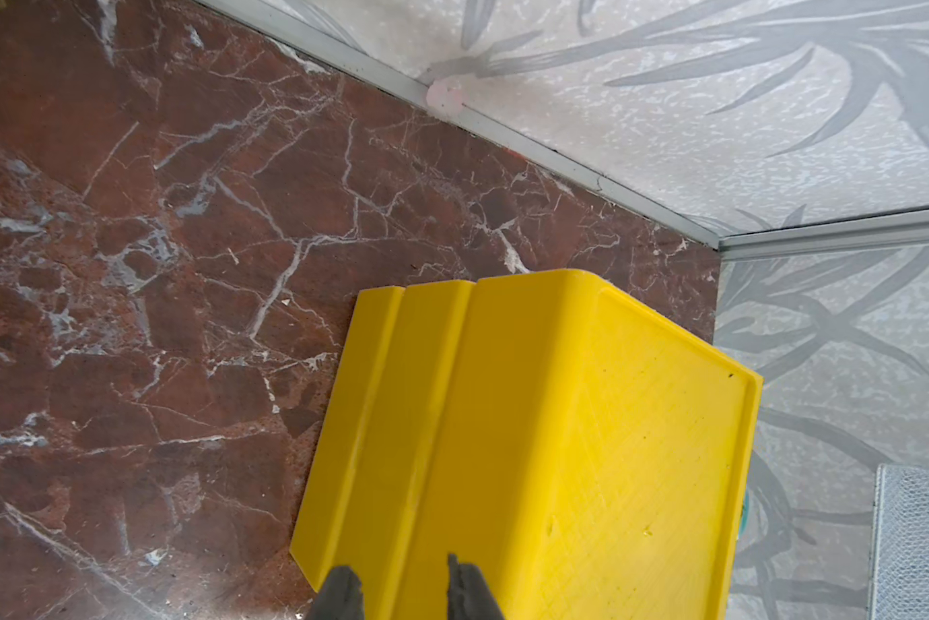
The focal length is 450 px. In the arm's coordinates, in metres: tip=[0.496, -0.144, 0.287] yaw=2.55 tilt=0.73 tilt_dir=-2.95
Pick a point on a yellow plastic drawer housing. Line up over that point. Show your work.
Yellow plastic drawer housing: at (538, 428)
Spot straight below the gripper: (201, 413)
Error right in the image ≈ 0.096 m
Error up in the image ≈ 0.015 m, after correcting for the viewing angle (in raw pixels, the point is below the landing spot)
Image right, in the arm's axes = (cos(yaw), sin(yaw)) = (cos(2.55), sin(2.55)) = (-0.830, 0.558)
Image up, in the arm's axes = (-sin(yaw), cos(yaw)) = (-0.558, -0.830)
Move = error right × image right + error up × image up = 0.096 × (-0.830, 0.558) + 0.015 × (-0.558, -0.830) = (-0.088, 0.041) m
New position = tip + move = (0.496, -0.144) + (-0.088, 0.041) = (0.408, -0.103) m
Length of the move = √((-0.088)² + 0.041²) = 0.097 m
Lined up to begin with (within 0.02 m)? 0.097 ≥ 0.02, so no
